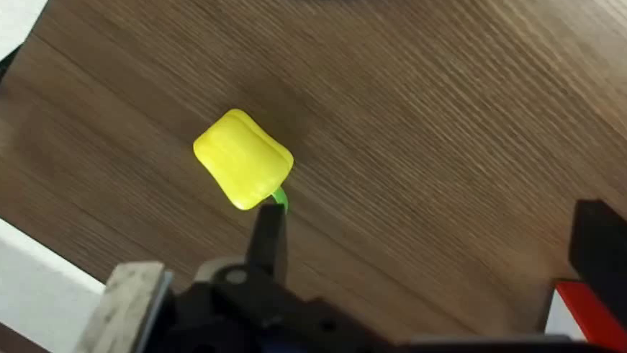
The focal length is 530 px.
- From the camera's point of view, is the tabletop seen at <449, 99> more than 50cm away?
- no
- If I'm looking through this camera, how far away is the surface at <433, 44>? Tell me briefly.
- Approximately 32.0cm.
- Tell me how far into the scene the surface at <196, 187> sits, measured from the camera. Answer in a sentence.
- Its depth is about 38.3cm.
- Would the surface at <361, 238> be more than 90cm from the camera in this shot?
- no
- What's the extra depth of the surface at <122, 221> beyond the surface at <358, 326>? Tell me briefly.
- Roughly 31.1cm.
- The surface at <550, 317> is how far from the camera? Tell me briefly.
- About 38.9cm.
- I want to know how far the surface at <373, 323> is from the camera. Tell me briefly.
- Depth: 41.5cm.
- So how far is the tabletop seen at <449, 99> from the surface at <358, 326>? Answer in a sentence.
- My estimate is 26.5cm.
